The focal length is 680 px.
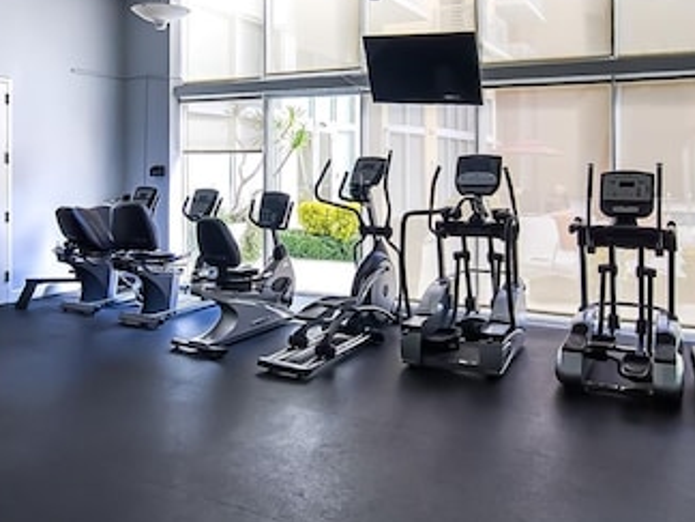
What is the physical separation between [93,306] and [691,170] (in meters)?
6.25

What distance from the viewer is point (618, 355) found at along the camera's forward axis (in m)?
5.41

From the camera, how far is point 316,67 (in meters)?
7.85

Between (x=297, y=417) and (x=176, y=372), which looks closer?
(x=297, y=417)

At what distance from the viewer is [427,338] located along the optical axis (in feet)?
18.8

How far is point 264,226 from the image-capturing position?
22.4 feet

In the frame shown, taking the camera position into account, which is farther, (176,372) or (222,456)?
(176,372)

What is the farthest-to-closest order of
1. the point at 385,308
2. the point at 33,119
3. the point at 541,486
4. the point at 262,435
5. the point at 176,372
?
the point at 33,119 > the point at 385,308 > the point at 176,372 > the point at 262,435 > the point at 541,486

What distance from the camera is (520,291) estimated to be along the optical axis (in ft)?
21.1

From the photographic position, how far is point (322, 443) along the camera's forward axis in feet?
13.6

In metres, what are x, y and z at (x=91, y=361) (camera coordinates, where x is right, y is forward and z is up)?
(-2.14, 5.85, -0.82)

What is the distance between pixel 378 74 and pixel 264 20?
2.72 metres

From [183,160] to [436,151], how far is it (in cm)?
360

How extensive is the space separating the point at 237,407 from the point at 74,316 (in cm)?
341

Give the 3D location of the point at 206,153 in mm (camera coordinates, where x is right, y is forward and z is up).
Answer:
(-1859, 8926, 1437)

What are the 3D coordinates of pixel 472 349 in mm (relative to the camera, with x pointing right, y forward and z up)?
(1108, 6091, -755)

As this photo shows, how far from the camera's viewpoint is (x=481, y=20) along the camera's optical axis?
22.4 ft

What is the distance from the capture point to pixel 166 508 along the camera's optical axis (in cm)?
342

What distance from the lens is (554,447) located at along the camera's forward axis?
13.4 ft

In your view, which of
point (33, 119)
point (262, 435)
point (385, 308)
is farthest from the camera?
point (33, 119)

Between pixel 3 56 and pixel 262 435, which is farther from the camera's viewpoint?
pixel 3 56

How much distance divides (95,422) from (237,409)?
898 millimetres

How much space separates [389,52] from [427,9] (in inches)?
59.2
